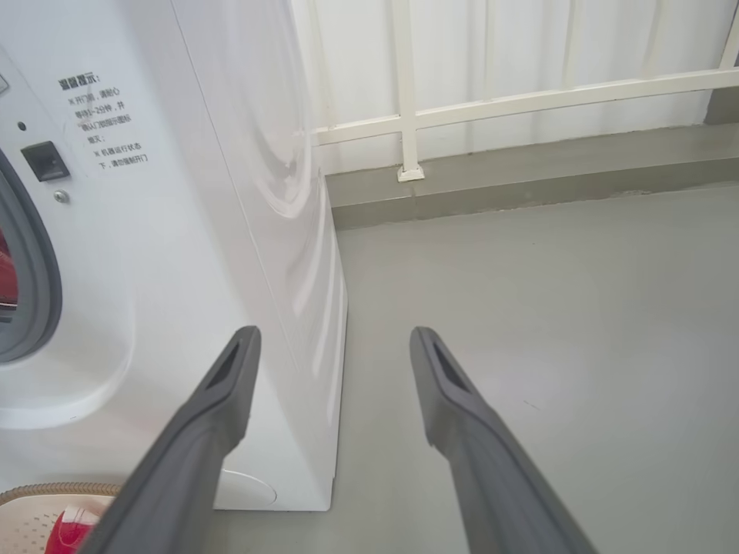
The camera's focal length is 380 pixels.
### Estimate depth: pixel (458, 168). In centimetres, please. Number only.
114.8

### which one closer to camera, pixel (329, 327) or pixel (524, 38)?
pixel (329, 327)

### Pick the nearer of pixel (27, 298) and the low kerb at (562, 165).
pixel (27, 298)

